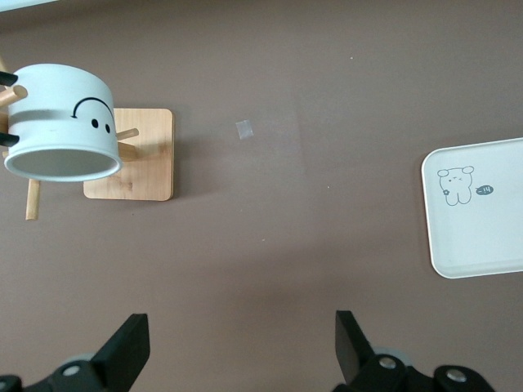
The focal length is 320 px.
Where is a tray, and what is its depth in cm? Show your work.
Position in the image: (472, 183)
Endpoints: (471, 145), (485, 275)
Size in the image = √((485 − 471)² + (275 − 145)²) = 131 px
Physical size ≈ 22.0 cm
Depth = focal length × physical size / size in the image = 320 × 22.0 / 131 = 53.7 cm
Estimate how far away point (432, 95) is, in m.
0.52
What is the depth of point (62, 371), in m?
0.10
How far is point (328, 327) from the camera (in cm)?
55.1
